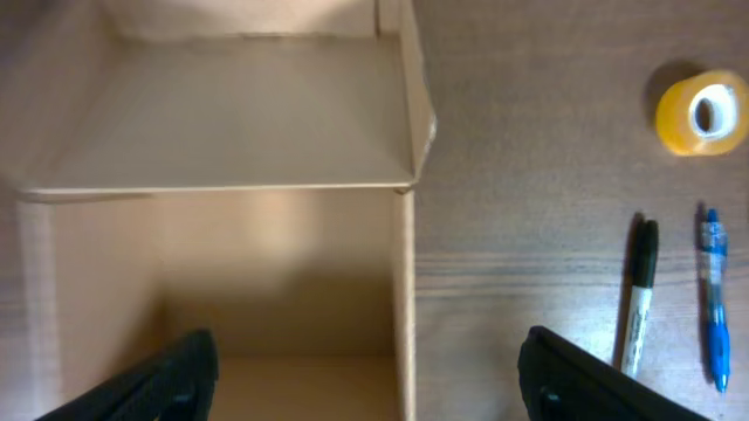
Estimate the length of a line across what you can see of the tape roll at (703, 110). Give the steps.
True size ≈ 5.6 cm
Edge pixels: (702, 74), (702, 154)
Size in the image = 154 − 74 = 80 px
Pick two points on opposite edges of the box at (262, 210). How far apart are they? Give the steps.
True size ≈ 19.6 cm
Edge pixels: (18, 210), (412, 210)
Size in the image = 412 − 18 = 394 px
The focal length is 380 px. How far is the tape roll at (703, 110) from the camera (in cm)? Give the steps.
Depth = focal length × true size ÷ size in the image = 380 × 5.6 ÷ 80 = 26.6 cm
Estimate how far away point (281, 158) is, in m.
0.197
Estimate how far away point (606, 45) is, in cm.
27.6
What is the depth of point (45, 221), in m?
0.187
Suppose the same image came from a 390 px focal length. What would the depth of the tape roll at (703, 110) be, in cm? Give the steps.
Depth = focal length × true size ÷ size in the image = 390 × 5.6 ÷ 80 = 27.3 cm
